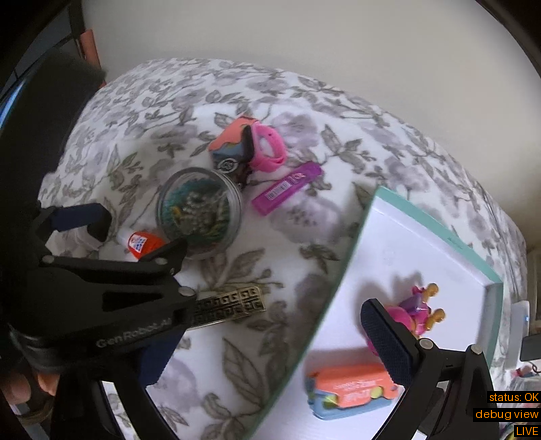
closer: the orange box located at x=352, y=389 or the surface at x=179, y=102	the orange box located at x=352, y=389
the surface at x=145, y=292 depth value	0.07m
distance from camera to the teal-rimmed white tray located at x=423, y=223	0.17m
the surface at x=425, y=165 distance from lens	0.24m
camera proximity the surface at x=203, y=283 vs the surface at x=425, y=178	the surface at x=203, y=283
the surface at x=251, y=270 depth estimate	0.17m
